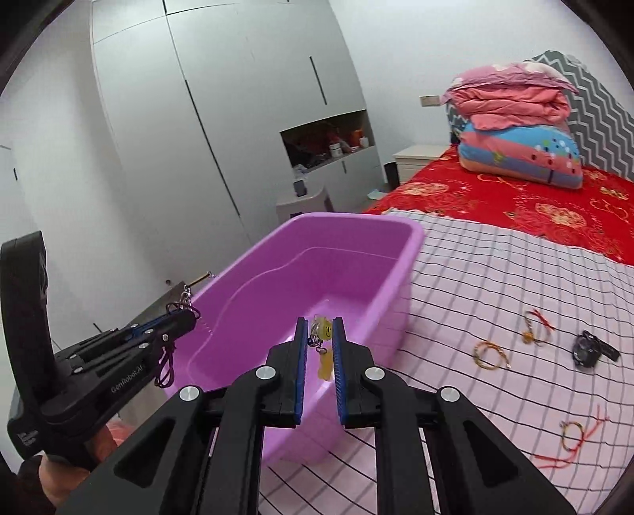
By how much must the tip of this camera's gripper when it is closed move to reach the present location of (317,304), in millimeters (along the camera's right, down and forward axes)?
(-4, 36, 381)

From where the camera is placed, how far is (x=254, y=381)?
7.1cm

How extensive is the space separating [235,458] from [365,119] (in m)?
2.53

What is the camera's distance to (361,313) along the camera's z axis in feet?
1.50

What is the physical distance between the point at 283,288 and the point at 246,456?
0.41 meters

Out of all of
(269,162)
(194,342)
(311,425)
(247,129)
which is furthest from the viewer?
(269,162)

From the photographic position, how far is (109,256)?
4.656 ft

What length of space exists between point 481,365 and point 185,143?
5.232 feet

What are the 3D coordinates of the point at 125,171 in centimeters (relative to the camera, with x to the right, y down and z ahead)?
(-107.7, -54.7, 95.2)

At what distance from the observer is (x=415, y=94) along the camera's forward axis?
1.52 m

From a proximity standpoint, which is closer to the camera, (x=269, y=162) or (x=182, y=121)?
(x=182, y=121)

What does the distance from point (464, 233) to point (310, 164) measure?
162.7 centimetres

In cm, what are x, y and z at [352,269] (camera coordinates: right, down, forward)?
(6.1, -0.1, 44.0)

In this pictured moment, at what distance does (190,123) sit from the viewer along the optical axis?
3.614 ft

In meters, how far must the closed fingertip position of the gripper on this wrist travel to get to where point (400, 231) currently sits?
0.25

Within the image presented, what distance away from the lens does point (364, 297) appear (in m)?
0.46

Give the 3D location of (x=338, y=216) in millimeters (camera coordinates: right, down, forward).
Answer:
(34, -89, 397)

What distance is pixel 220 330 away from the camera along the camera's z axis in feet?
1.16

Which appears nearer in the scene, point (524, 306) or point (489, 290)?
point (524, 306)

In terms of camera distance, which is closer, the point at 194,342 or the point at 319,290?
the point at 194,342

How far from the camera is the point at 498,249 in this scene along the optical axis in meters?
0.47

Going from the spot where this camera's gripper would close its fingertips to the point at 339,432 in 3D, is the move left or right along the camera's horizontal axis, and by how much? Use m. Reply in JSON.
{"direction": "right", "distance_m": 0.026}

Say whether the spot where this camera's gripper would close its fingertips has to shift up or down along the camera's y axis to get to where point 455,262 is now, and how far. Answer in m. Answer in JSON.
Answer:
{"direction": "up", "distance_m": 0.054}

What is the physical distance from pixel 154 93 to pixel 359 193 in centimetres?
190.6

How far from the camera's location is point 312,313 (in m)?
0.50

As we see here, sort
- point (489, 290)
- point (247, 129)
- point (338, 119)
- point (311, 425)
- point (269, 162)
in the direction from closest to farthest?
point (311, 425)
point (489, 290)
point (247, 129)
point (269, 162)
point (338, 119)

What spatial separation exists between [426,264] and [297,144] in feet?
6.53
